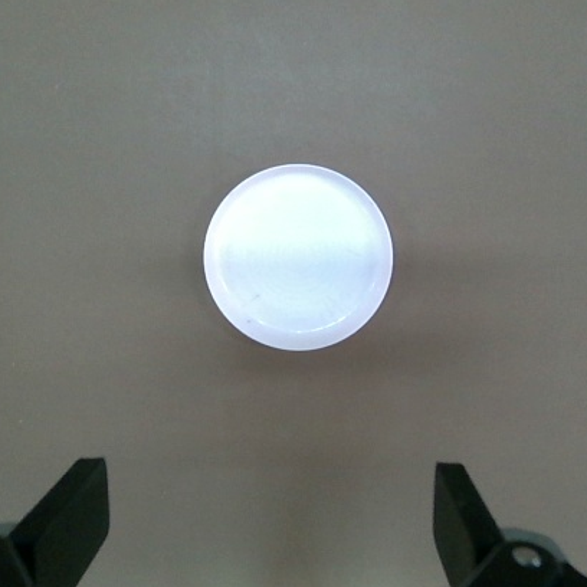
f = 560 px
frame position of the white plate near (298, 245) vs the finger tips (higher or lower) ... higher
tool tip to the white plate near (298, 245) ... 394 millimeters
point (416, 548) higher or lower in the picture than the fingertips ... lower
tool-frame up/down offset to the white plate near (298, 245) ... 42 millimeters up
